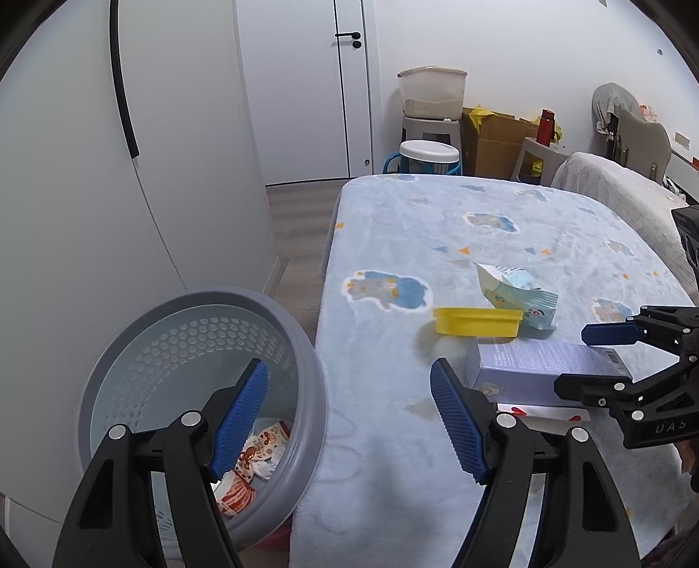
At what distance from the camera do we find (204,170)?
531 millimetres

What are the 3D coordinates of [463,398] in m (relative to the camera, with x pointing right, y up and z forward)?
(0.039, -0.038, 0.083)

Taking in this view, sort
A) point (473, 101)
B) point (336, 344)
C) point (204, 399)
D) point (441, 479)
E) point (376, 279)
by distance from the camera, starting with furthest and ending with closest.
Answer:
point (473, 101), point (204, 399), point (376, 279), point (336, 344), point (441, 479)

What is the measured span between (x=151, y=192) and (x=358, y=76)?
147.9 centimetres

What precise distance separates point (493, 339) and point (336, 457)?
13.6 centimetres

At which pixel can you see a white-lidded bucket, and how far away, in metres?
(428, 155), 0.982 metres

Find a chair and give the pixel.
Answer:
(639, 137)

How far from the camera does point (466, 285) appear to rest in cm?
27.3

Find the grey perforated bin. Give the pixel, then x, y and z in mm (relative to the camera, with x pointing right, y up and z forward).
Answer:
(191,352), at (-200, -84, 300)

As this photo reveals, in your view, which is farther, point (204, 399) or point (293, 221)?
point (293, 221)

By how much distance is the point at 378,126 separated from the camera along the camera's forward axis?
1518mm

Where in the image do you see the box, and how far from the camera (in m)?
(536,370), 0.144 m

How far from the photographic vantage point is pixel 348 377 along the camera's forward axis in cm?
20.2

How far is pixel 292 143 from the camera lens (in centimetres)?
161.9

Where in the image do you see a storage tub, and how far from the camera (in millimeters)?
(433, 92), 1134 millimeters

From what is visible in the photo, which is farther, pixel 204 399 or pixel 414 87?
pixel 414 87

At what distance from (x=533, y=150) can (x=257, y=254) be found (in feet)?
4.270

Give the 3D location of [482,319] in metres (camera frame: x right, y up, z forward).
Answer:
(0.096, -0.024, 0.182)

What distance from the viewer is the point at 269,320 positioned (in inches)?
9.44

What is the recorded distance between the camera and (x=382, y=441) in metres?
0.161

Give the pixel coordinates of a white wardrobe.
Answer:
[101, 173]

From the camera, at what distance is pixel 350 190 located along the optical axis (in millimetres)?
486

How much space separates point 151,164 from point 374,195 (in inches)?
15.98
